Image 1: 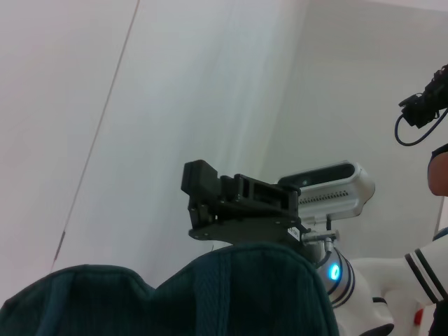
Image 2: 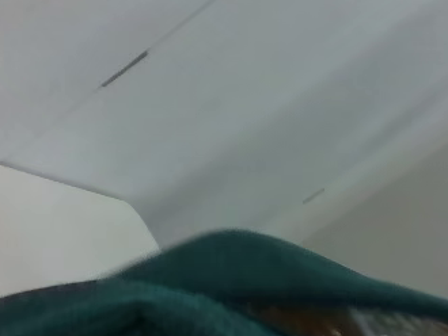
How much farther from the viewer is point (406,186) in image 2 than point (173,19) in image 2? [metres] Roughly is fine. 1.0
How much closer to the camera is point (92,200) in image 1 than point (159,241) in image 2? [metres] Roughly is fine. 0.4
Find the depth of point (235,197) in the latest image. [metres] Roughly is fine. 1.1
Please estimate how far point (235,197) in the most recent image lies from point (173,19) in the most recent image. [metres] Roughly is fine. 0.5
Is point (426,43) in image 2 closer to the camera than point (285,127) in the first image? yes
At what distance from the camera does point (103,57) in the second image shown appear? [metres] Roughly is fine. 0.6
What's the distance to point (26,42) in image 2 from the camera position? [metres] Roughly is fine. 0.5
